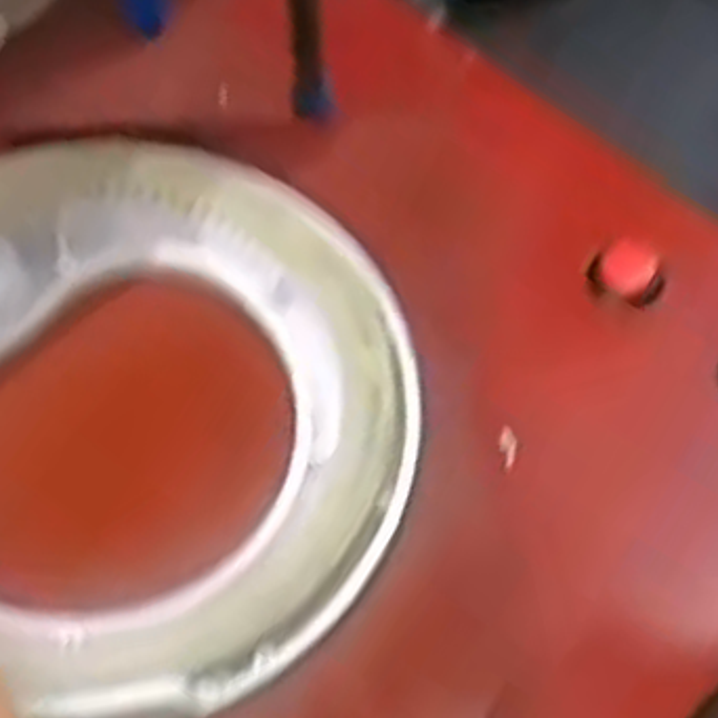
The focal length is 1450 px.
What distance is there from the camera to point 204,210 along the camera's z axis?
31.5cm

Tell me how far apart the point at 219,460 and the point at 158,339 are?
0.032 metres

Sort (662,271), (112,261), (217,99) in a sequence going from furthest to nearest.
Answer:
(217,99)
(662,271)
(112,261)

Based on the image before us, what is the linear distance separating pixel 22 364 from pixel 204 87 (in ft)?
0.380

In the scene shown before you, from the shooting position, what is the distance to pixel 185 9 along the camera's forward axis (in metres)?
0.400

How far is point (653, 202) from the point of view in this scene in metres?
0.364

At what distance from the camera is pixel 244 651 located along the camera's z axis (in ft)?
0.869

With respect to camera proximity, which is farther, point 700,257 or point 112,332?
point 700,257

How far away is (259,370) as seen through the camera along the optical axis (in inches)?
11.81

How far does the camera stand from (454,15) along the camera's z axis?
45.4cm

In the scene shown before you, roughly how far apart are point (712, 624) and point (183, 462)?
0.123 metres

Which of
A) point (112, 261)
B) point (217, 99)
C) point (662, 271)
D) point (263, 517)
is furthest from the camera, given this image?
point (217, 99)

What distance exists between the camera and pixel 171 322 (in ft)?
1.010

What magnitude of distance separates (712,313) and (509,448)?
6.1cm

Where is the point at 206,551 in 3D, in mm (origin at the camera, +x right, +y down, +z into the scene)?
(-30, 37, 280)

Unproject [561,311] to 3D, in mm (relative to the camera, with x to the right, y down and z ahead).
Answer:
(48, -11, 347)

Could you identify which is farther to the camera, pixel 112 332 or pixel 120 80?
pixel 120 80

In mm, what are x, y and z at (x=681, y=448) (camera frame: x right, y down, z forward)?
(75, 21, 336)

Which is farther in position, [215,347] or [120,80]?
[120,80]

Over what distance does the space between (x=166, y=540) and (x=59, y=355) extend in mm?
51

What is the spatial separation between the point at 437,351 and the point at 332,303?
4.3 cm

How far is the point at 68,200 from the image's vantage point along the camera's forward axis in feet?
1.056

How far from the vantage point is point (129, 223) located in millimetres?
317
